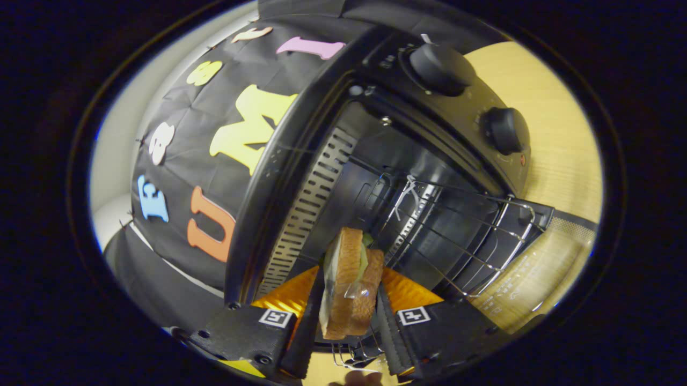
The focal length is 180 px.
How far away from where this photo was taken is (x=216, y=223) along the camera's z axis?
0.54 m

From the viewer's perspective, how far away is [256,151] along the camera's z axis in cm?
51.2

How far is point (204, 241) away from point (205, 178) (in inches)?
12.15

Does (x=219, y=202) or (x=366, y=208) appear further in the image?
(x=219, y=202)

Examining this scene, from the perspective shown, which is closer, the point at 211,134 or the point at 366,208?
the point at 366,208

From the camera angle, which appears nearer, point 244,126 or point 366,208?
point 366,208

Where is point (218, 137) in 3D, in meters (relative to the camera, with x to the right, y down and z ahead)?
(-0.514, -0.283, 0.510)

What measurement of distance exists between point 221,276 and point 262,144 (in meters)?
0.69

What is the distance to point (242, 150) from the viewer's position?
1.681ft

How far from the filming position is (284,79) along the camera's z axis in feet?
1.55

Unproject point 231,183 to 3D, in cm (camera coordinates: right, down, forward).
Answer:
(-41.8, -6.7, 52.4)

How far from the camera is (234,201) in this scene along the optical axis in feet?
1.74

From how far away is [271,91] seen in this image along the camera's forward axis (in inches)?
19.06

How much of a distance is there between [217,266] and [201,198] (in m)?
0.35

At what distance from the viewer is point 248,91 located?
0.49 meters

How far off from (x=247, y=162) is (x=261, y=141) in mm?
94

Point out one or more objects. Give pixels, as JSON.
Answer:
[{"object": "toaster oven", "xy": [386, 161]}, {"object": "sandwich", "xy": [352, 283]}]

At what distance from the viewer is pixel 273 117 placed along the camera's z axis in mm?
497
